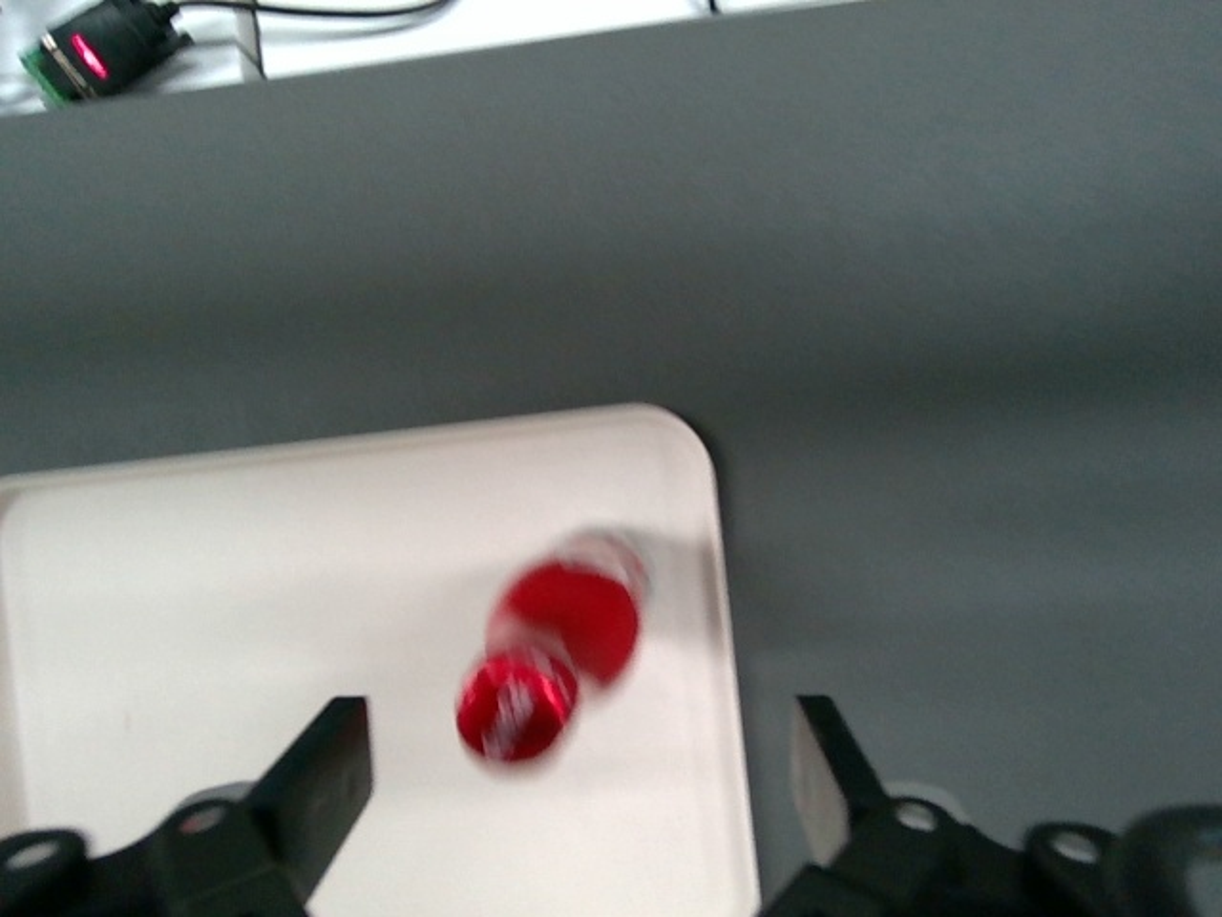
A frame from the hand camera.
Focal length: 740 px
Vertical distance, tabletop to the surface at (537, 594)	0.123 m.
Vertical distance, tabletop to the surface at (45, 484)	0.000 m.
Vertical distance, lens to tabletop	0.350 m.
